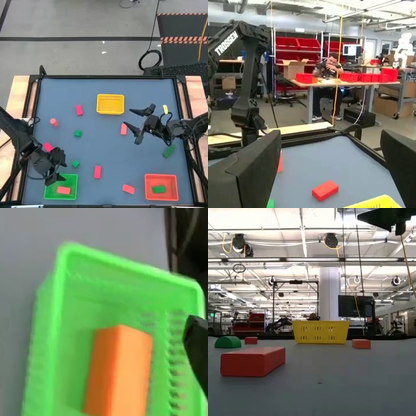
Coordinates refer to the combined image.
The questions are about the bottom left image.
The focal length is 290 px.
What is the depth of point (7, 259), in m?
0.215
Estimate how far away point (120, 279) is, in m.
0.206
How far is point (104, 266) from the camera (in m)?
0.192
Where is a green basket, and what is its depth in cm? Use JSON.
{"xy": [113, 314], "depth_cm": 24.6}
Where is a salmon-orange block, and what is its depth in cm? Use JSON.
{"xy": [118, 377], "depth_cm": 20.0}
